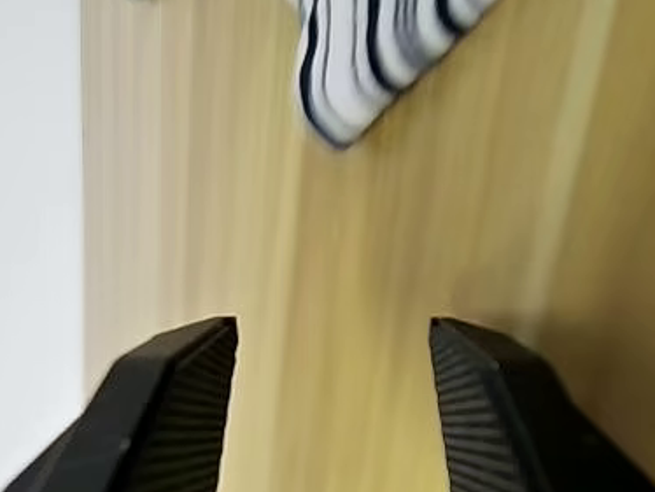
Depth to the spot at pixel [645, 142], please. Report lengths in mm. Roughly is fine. 83 millimeters
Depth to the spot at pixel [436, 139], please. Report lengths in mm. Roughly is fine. 112 millimeters
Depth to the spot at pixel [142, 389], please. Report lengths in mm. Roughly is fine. 67 millimeters
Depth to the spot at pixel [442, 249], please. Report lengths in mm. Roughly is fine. 113 millimeters
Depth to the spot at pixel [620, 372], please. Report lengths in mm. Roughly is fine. 84 millimeters
